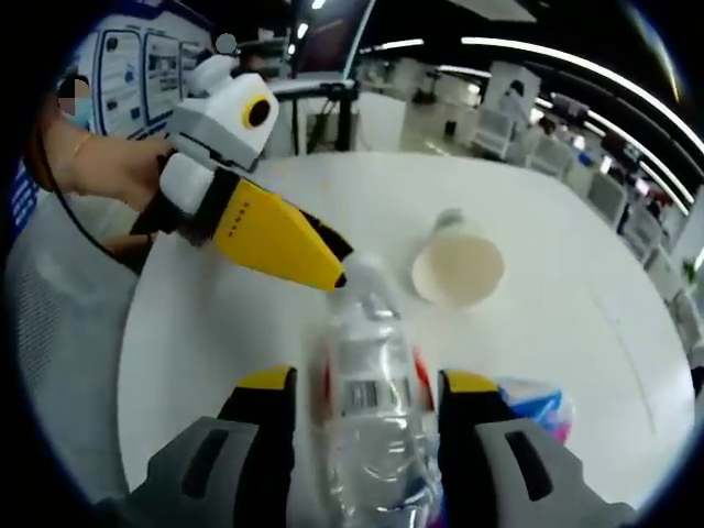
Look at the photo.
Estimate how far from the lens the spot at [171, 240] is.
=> Approximately 21.6cm.
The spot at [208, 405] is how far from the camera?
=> Approximately 11.2cm.
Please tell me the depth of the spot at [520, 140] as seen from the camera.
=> Approximately 196.1cm.
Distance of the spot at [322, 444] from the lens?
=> Approximately 11.0cm.
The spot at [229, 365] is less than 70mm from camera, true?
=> No.
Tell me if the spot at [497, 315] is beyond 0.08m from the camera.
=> Yes.
